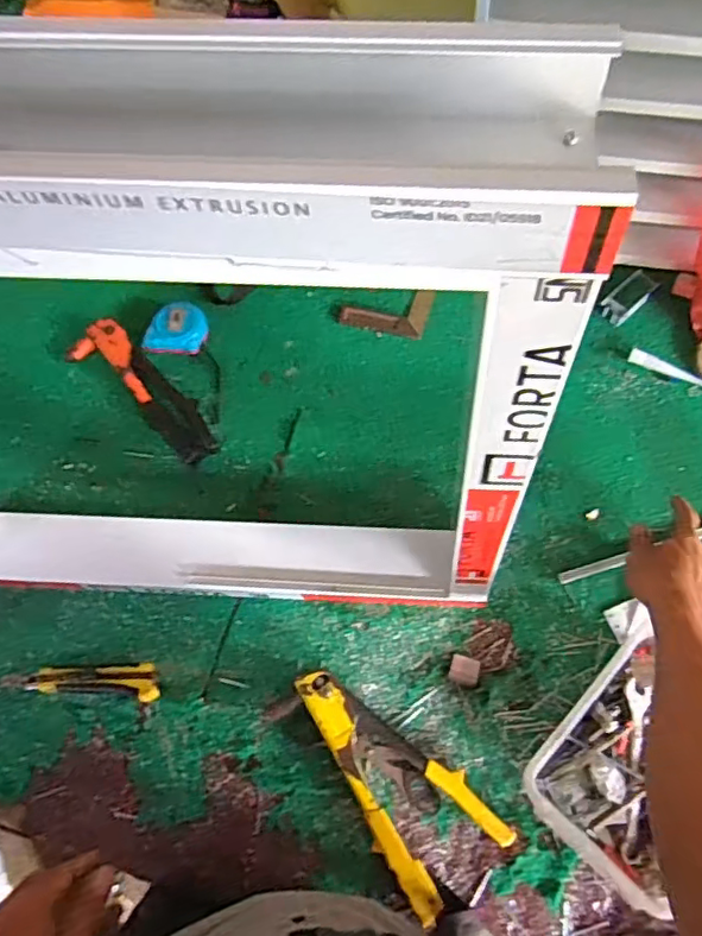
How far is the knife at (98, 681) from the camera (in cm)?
69.8
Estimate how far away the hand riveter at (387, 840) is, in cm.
65.4
